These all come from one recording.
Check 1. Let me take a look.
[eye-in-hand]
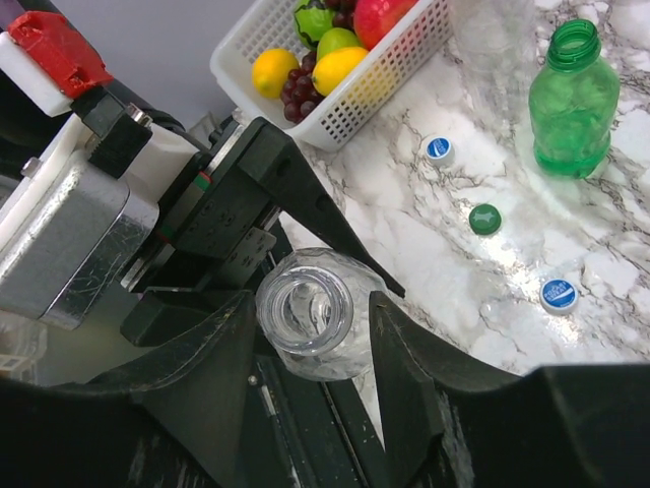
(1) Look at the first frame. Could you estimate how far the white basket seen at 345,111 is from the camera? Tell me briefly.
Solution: The white basket seen at 345,111 lies at roughly 47.2 cm from the camera.
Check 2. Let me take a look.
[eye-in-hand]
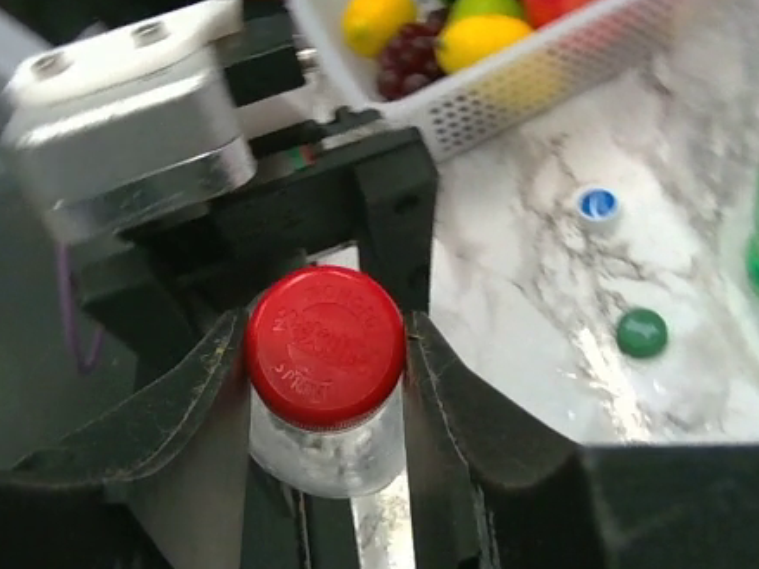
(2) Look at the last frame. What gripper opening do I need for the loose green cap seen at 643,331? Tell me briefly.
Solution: The loose green cap seen at 643,331 is approximately 3.0 cm in width.
